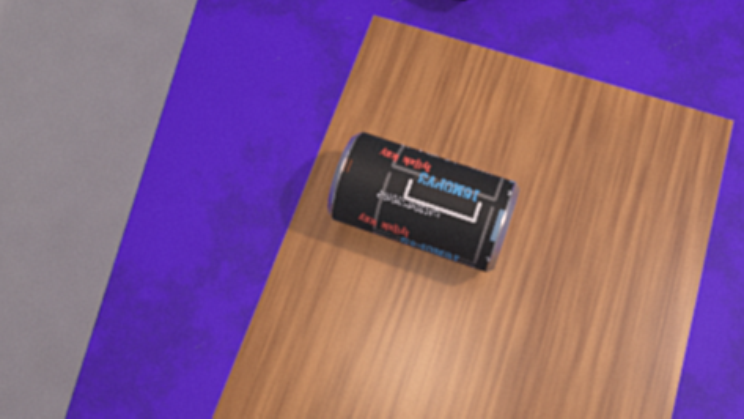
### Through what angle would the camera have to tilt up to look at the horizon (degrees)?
Approx. 73 deg

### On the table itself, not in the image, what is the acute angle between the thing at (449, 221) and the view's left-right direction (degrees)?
Approx. 20 deg

